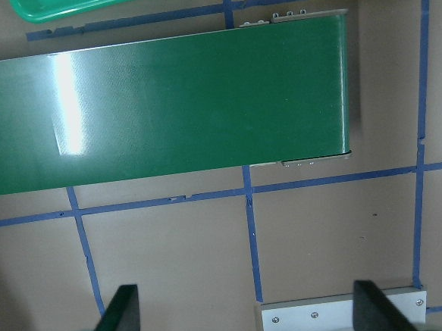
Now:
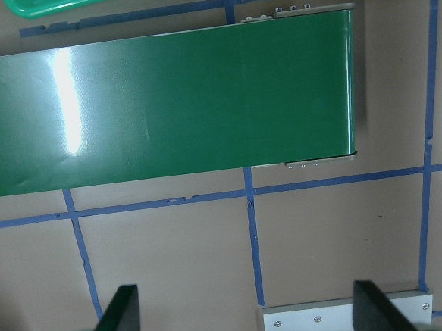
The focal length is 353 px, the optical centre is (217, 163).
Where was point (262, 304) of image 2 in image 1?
[261, 300]
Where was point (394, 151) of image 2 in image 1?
[388, 151]
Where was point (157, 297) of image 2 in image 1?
[158, 293]
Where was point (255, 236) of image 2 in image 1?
[253, 234]
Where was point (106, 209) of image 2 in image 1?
[109, 207]
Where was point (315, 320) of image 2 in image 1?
[312, 316]
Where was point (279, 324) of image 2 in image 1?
[277, 320]
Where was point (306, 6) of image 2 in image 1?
[302, 12]
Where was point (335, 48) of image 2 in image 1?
[329, 51]
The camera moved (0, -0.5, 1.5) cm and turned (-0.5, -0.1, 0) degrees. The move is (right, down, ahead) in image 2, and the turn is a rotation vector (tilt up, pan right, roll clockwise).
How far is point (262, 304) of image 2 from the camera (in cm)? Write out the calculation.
In image 1: (261, 300)
Lens distortion: small
Without the rotation = (261, 300) rotated by (0.5, 0.1, 0) degrees = (261, 296)
Disparity in y = 296 - 304 = -8 px, too small to triangulate
Depth by eye: about 53.1 cm
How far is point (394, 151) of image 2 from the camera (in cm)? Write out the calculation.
In image 1: (388, 151)
Lens distortion: small
Without the rotation = (388, 151) rotated by (0.5, 0.1, 0) degrees = (389, 148)
Disparity in x = 389 - 394 = -5 px, too small to triangulate
Depth by eye: about 45.9 cm
